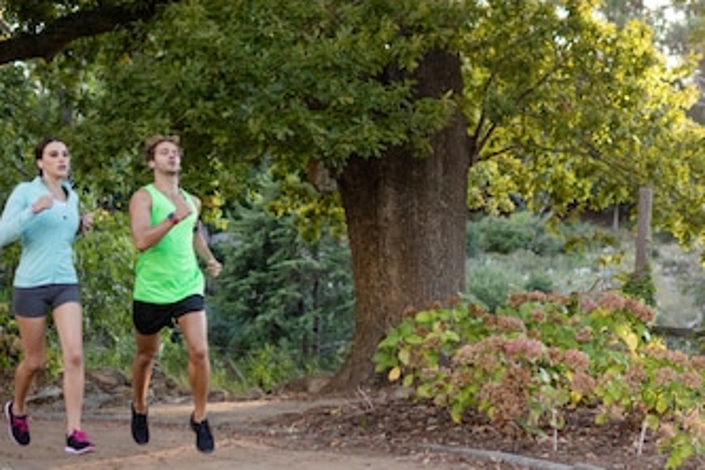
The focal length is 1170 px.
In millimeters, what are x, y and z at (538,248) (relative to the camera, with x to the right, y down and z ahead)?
(4865, 350, 30419)

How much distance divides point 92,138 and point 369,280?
3638 millimetres

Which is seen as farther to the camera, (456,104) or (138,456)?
(456,104)

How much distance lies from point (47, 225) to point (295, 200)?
934cm

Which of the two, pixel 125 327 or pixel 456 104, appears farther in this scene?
pixel 125 327

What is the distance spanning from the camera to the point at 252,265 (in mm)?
22145

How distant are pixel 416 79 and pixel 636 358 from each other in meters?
4.79

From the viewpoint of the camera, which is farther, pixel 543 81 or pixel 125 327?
pixel 125 327

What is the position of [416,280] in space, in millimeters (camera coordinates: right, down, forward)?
(699, 500, 12905)

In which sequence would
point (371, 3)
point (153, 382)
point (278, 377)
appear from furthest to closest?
point (278, 377) → point (153, 382) → point (371, 3)

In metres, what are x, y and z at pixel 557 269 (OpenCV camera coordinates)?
(4.96, 0.83, 28.05)

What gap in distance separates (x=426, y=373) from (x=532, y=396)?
3.55ft

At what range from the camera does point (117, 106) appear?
37.8ft

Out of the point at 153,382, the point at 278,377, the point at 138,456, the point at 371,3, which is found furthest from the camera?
the point at 278,377

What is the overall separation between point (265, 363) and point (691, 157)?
8078 mm

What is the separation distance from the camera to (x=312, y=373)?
18.2m

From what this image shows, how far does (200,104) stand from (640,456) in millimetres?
5251

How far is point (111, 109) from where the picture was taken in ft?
38.0

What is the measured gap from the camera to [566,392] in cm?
867

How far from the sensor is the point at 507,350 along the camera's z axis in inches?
340

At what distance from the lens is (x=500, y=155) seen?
1613cm

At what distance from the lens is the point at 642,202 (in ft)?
46.7

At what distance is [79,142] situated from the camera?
442 inches
